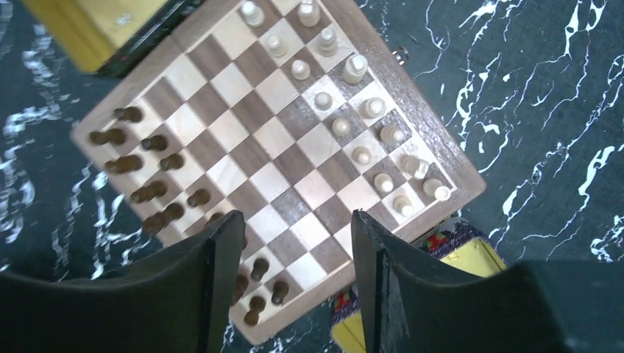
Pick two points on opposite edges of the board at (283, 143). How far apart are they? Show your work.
Physical size ≈ 28.6 cm
Edge pixels: (159, 238), (395, 58)
Size in pixels = √((395 - 159)² + (238 - 58)²) = 297 px
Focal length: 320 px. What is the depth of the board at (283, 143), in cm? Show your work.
Depth = focal length · physical size / size in pixels = 320 · 28.6 / 297 = 30.8 cm
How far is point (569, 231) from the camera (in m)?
0.32
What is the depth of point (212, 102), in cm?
29.4
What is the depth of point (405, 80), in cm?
28.0
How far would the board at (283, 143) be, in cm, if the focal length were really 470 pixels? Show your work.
Depth = focal length · physical size / size in pixels = 470 · 28.6 / 297 = 45.3 cm
